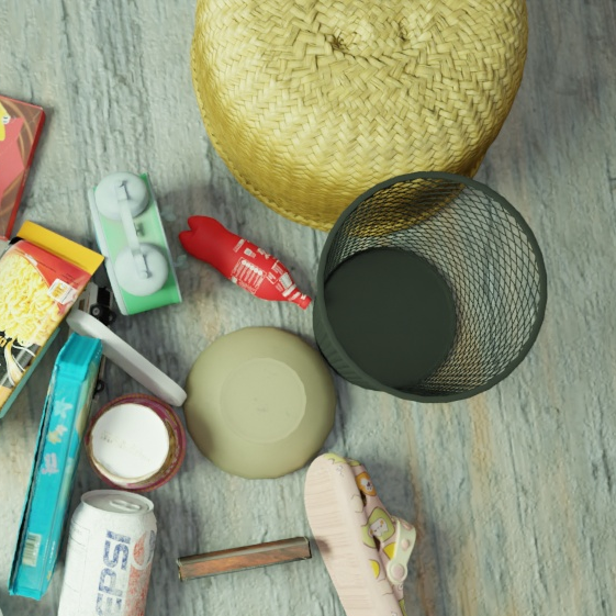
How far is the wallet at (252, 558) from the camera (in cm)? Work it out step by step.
Edges: (178, 570), (309, 547)
Physical span ≈ 12.6 cm
Span in the image = sqrt((309 - 178)^2 + (570 - 547)^2) = 133 px
Focal length ≈ 1010 px
Distance from the camera = focal length * physical span / span in the image = 1010 * 12.6 / 133 = 95.7 cm
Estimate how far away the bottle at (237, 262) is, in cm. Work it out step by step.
Edges: (188, 228), (309, 304)
Physical span ≈ 13.9 cm
Span in the image = sqrt((309 - 188)^2 + (304 - 228)^2) = 143 px
Distance from the camera = focal length * physical span / span in the image = 1010 * 13.9 / 143 = 98.2 cm
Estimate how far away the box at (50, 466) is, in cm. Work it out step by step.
Edges: (82, 336), (25, 597)
Physical span ≈ 23.7 cm
Span in the image = sqrt((82 - 25)^2 + (597 - 336)^2) = 267 px
Distance from the camera = focal length * physical span / span in the image = 1010 * 23.7 / 267 = 89.7 cm
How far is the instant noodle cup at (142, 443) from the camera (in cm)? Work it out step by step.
Edges: (85, 443), (186, 443)
Physical span ≈ 9.2 cm
Span in the image = 186 - 85 = 101 px
Distance from the camera = focal length * physical span / span in the image = 1010 * 9.2 / 101 = 92.0 cm
